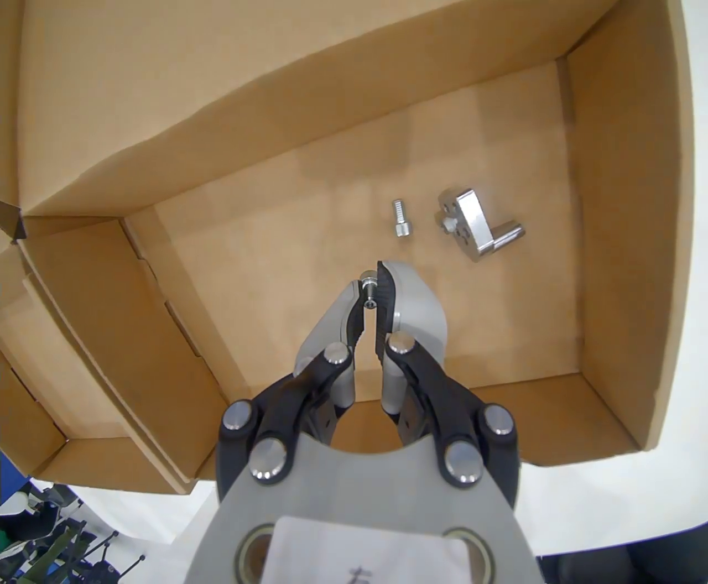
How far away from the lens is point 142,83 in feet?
0.327

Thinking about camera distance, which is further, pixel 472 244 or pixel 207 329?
pixel 207 329

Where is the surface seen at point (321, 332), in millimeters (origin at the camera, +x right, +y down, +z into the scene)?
(-17, 21, 99)

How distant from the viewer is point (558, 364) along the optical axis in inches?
7.35

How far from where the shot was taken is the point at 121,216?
18.3 cm

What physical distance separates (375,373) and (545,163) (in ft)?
0.581

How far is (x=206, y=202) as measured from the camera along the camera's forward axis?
0.577 ft

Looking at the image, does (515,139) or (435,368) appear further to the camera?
(515,139)

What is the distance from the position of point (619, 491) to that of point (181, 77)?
0.456 m

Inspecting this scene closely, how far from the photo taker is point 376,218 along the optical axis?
0.167 metres

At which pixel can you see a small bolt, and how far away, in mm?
(367, 279), 127 mm

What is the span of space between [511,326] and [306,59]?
18.8cm

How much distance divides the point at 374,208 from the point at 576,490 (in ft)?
1.081

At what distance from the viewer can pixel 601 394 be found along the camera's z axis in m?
0.165

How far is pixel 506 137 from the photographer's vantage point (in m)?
0.144

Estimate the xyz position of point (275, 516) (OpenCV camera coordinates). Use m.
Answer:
(-0.018, 0.048, 0.049)

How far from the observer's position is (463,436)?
0.207 ft

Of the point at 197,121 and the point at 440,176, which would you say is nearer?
the point at 197,121
